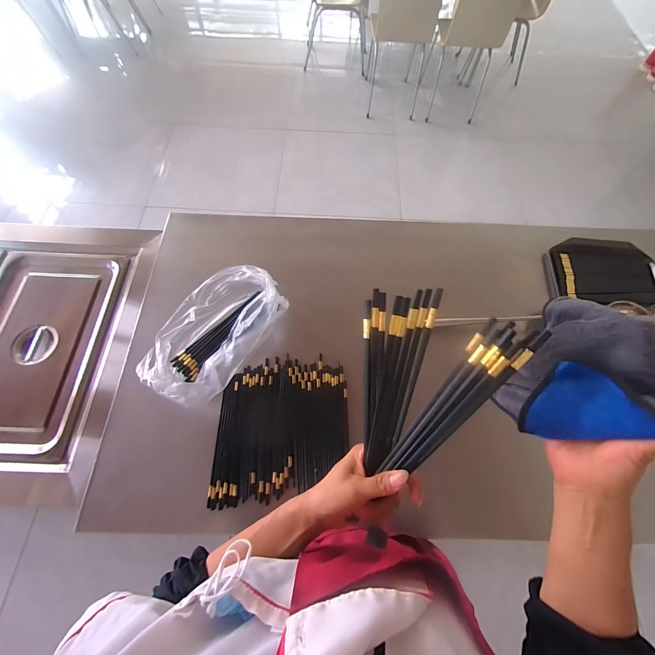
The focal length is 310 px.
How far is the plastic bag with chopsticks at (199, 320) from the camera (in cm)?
70.7
